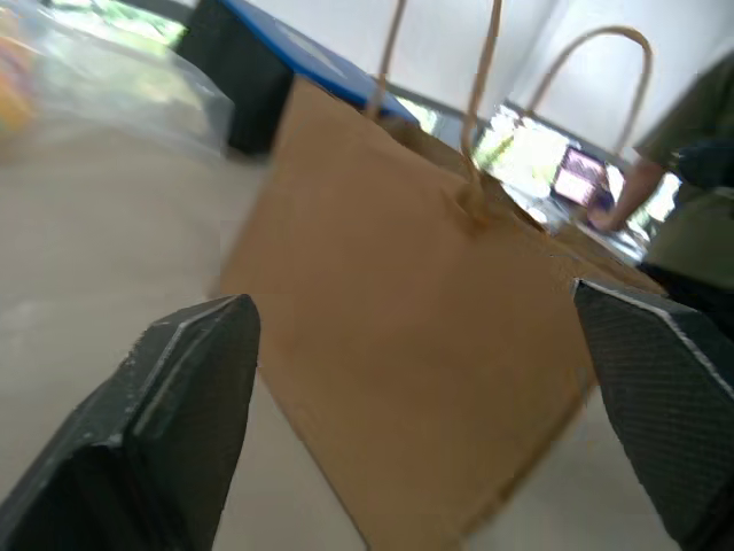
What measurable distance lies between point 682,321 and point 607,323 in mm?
18

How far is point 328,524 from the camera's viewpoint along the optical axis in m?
0.201

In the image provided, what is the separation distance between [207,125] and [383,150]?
35.8 cm

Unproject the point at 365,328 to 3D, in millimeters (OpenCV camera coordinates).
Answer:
(-1, 25, 210)

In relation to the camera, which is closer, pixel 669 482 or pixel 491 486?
pixel 669 482

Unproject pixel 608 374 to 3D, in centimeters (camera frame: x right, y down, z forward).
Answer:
(4.6, 1.9, 8.6)

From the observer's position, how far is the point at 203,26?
0.524 m

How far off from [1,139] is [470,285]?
0.353m

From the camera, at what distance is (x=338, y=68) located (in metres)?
0.598

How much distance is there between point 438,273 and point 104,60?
1.464ft

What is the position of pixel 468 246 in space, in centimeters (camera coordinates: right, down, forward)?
(4.1, -1.1, 18.3)

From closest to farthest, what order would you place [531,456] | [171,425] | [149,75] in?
1. [171,425]
2. [531,456]
3. [149,75]

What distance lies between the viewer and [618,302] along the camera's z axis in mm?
83

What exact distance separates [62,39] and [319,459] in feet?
1.399

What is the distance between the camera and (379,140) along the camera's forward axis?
216 millimetres

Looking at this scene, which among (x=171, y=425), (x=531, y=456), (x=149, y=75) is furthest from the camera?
(x=149, y=75)

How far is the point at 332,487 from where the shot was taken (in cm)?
21.8

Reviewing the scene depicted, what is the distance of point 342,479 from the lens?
0.708 ft

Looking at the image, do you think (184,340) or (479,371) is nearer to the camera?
(184,340)

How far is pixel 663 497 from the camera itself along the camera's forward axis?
0.070m

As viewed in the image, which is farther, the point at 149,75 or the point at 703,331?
the point at 149,75

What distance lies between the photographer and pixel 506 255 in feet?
0.565

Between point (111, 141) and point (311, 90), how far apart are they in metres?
0.263
